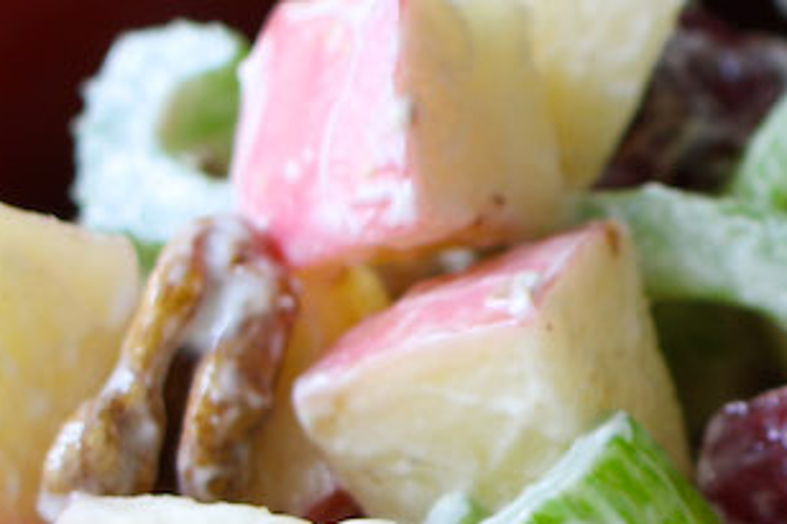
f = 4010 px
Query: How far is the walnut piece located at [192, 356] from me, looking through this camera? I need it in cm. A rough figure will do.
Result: Roughly 21 cm.
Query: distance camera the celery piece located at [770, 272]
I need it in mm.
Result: The depth is 220 mm.
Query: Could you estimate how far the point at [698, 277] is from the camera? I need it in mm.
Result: I'd estimate 220 mm.
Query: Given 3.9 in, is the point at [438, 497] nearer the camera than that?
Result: no
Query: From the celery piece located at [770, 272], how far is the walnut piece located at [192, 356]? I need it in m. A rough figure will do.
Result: Around 0.03 m.
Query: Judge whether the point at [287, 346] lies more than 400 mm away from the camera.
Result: no
